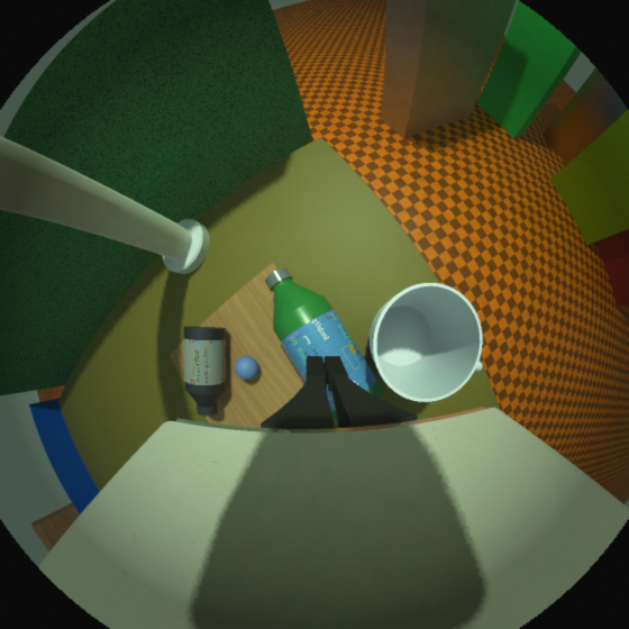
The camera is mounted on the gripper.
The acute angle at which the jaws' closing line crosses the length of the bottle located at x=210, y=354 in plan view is 88°.
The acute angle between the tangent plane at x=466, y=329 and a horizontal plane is 89°.
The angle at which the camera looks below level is 80°.
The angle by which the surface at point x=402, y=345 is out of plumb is 90°.
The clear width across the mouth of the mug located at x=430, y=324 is 3.5 inches.
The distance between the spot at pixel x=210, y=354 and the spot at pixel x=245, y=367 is 1.9 inches.
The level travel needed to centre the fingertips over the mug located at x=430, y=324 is 3.3 inches.
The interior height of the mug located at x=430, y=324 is 4.4 inches.
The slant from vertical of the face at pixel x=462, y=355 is 1°.
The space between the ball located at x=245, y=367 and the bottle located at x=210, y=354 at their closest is 0.6 inches.
